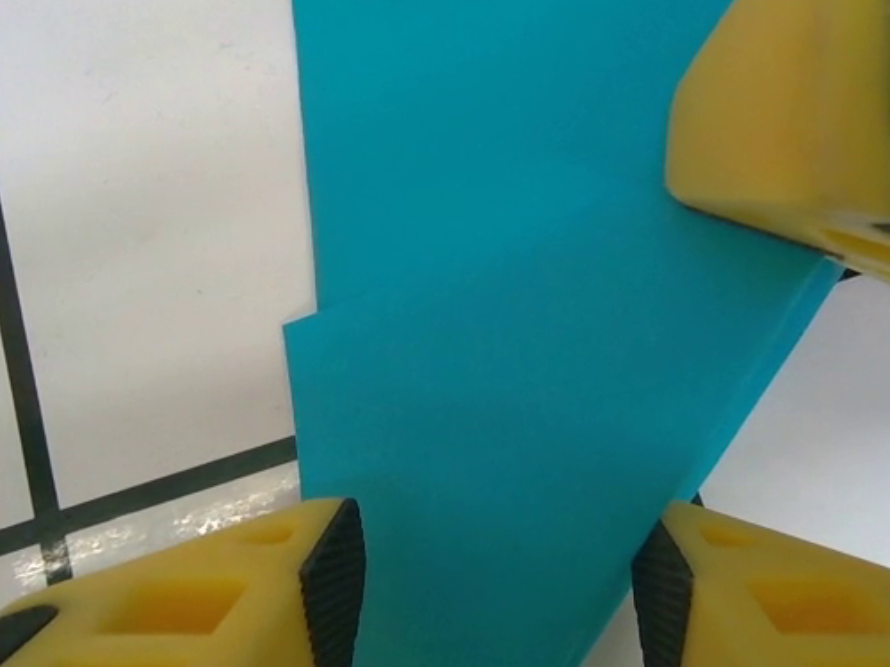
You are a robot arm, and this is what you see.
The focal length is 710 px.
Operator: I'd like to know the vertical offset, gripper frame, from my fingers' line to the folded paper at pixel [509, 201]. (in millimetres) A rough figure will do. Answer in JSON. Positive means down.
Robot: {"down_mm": -29}
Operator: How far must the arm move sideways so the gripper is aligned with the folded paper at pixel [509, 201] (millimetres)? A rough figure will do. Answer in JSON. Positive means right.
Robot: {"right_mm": 2}
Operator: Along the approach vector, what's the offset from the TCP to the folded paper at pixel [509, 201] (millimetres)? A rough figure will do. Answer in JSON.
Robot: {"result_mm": 48}
